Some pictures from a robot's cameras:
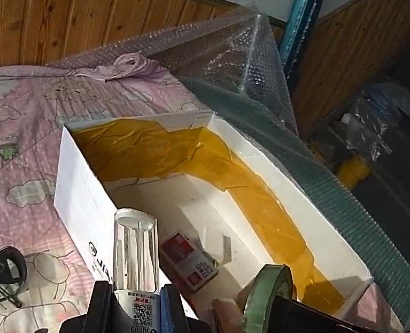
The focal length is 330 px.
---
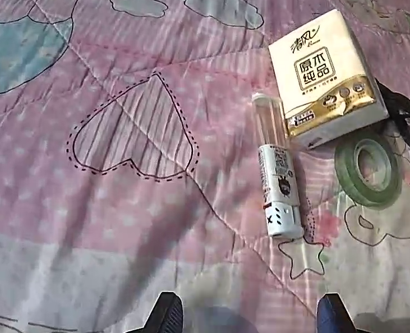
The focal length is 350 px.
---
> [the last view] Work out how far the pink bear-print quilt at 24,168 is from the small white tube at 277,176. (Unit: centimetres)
12.0 centimetres
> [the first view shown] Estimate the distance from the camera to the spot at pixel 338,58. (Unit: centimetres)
131.0 centimetres
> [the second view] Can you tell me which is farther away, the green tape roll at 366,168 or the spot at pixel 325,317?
the green tape roll at 366,168
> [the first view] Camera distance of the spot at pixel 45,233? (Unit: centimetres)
33.5 centimetres
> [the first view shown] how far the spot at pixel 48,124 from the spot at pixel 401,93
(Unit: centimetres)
177.7 centimetres
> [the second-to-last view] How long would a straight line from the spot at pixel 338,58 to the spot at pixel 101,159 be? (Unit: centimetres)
127.2 centimetres
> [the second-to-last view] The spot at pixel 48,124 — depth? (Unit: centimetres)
48.6 centimetres
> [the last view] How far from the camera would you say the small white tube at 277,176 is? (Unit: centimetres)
16.6 centimetres
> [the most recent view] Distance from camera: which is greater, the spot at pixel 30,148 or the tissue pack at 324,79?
the tissue pack at 324,79
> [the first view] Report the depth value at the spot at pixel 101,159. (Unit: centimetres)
37.0 centimetres
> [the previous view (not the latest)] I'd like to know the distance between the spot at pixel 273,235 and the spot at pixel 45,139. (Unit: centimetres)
35.8 centimetres
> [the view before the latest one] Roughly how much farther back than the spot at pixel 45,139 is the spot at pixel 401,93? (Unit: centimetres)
111.6 centimetres
